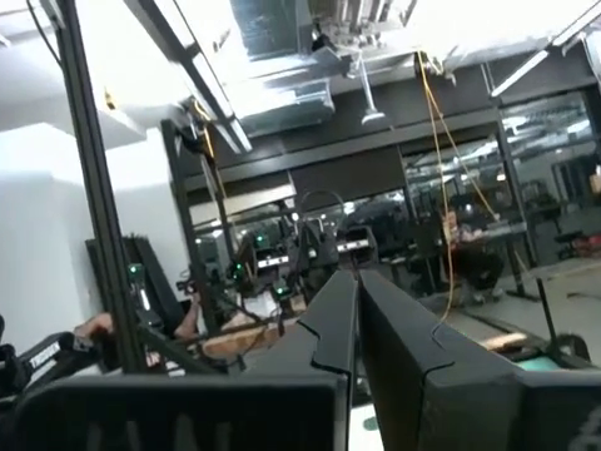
Pixel [73, 226] sits 3.6 m from the camera.
From the lens, pixel [557, 307] is about 3.4 m away.
The depth of pixel [425, 83] is 4.7 m.
Pixel [542, 57] appears at a camera distance of 4.5 m.
Seen from the camera, pixel [204, 82] lies at a depth of 3.1 m.
